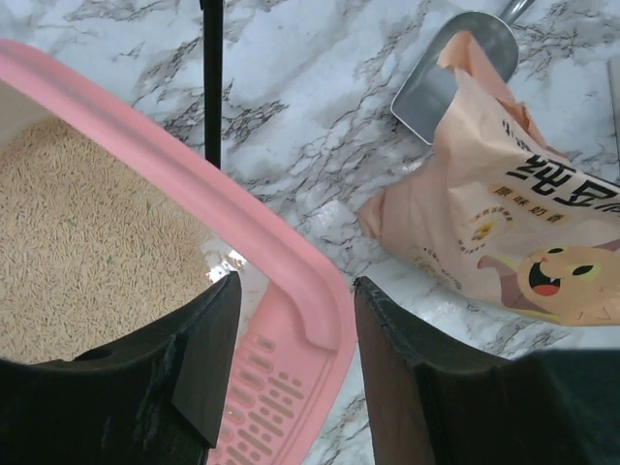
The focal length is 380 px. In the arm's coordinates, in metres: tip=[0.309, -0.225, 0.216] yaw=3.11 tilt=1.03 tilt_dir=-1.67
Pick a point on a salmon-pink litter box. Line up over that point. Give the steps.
Salmon-pink litter box: pixel (294, 354)
Where the gripper would land: (285, 289)
Error right in the picture ≈ 0.005 m
Error up in the picture ≈ -0.042 m
Picture right, in the arm's axes = (cos(yaw), sin(yaw)) = (cos(3.11), sin(3.11)) = (-1.000, 0.032)
Picture up, in the arm's axes = (-sin(yaw), cos(yaw)) = (-0.032, -1.000)
Move = error right × picture right + error up × picture up = 0.005 × (-1.000, 0.032) + (-0.042) × (-0.032, -1.000) = (-0.004, 0.042) m
Target = tip + move = (0.309, -0.225) + (-0.004, 0.042) = (0.305, -0.183) m
Length of the move = √((-0.004)² + 0.042²) = 0.042 m
Lined up to begin with (within 0.02 m)? 0.042 ≥ 0.02, so no
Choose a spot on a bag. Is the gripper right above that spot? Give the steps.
Bag: pixel (496, 217)
Where the gripper would land: (285, 289)
Error right in the picture ≈ 0.129 m
Error up in the picture ≈ 0.044 m
Picture right, in the arm's axes = (cos(yaw), sin(yaw)) = (cos(3.11), sin(3.11)) = (-1.000, 0.032)
Picture up, in the arm's axes = (-sin(yaw), cos(yaw)) = (-0.032, -1.000)
Move = error right × picture right + error up × picture up = 0.129 × (-1.000, 0.032) + 0.044 × (-0.032, -1.000) = (-0.130, -0.040) m
Target = tip + move = (0.309, -0.225) + (-0.130, -0.040) = (0.179, -0.265) m
Length of the move = √((-0.130)² + (-0.040)²) = 0.136 m
Lined up (within 0.02 m)? 0.136 ≥ 0.02, so no
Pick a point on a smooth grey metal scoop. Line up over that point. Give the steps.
Smooth grey metal scoop: pixel (420, 104)
Where the gripper would land: (285, 289)
Error right in the picture ≈ 0.132 m
Error up in the picture ≈ 0.179 m
Picture right, in the arm's axes = (cos(yaw), sin(yaw)) = (cos(3.11), sin(3.11)) = (-1.000, 0.032)
Picture up, in the arm's axes = (-sin(yaw), cos(yaw)) = (-0.032, -1.000)
Move = error right × picture right + error up × picture up = 0.132 × (-1.000, 0.032) + 0.179 × (-0.032, -1.000) = (-0.138, -0.175) m
Target = tip + move = (0.309, -0.225) + (-0.138, -0.175) = (0.171, -0.400) m
Length of the move = √((-0.138)² + (-0.175)²) = 0.223 m
Lined up to begin with (within 0.02 m)? 0.223 ≥ 0.02, so no
